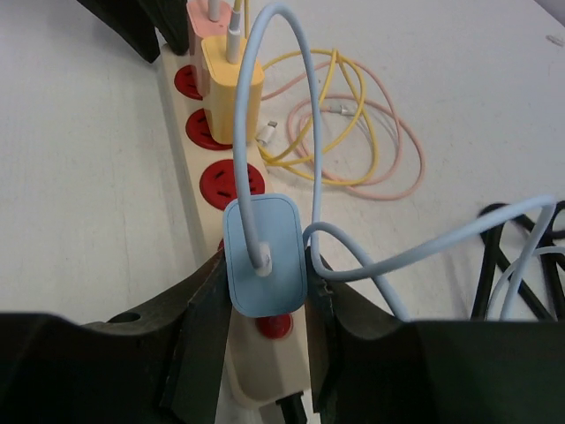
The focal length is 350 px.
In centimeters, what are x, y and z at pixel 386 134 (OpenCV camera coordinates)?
(8.6, -6.9, 28.8)

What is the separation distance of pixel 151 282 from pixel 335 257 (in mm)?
110

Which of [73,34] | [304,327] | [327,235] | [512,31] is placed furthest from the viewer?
[512,31]

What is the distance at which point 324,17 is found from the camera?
360 mm

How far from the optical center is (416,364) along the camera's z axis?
3.5 cm

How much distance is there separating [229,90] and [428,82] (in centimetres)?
25.1

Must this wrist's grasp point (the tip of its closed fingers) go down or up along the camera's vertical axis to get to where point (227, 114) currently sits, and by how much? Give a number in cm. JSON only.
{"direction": "up", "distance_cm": 7.1}

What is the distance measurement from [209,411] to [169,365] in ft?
0.152

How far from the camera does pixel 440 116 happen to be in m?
0.317

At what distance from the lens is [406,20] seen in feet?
1.288

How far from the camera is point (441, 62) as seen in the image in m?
0.364

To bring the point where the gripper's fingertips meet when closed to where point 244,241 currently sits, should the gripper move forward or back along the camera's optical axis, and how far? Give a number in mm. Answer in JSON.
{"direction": "back", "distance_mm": 29}

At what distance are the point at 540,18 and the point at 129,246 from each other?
59.0 cm

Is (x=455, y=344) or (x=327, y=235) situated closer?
(x=455, y=344)

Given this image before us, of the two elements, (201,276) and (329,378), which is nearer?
(329,378)

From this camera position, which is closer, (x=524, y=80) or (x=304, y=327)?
(x=304, y=327)

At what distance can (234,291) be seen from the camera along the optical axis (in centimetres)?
12.1

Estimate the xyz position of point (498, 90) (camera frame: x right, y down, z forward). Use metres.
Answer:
(0.227, -0.133, 0.359)

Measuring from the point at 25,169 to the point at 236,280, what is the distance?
16.9 cm

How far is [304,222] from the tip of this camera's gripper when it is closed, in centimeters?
8.1

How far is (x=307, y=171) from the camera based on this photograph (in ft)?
0.819

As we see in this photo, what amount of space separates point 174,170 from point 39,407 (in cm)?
20.2

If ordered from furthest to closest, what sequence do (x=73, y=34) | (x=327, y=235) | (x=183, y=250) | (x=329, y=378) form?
1. (x=73, y=34)
2. (x=327, y=235)
3. (x=183, y=250)
4. (x=329, y=378)

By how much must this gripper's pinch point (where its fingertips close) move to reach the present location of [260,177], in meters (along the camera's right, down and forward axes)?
(-0.006, -0.039, 0.051)

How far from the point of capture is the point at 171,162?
0.228m

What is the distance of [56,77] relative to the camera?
245 millimetres

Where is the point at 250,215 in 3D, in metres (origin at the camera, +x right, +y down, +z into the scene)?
(-0.010, -0.001, 0.108)
